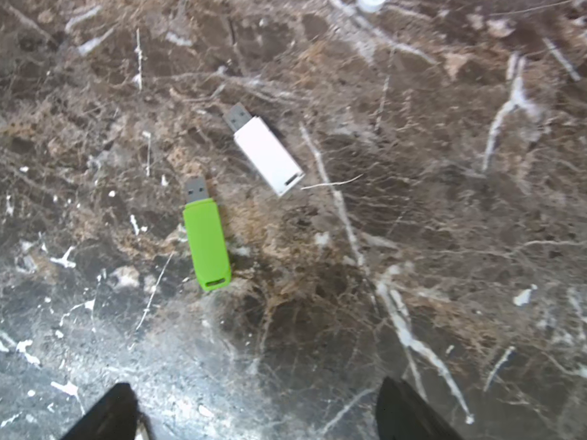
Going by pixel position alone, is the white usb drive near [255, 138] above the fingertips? Yes.
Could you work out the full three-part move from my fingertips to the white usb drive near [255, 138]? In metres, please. 0.003 metres left, 0.042 metres up and 0.113 metres forward, relative to the hand.
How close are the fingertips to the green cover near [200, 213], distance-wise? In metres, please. It's 0.097 metres.
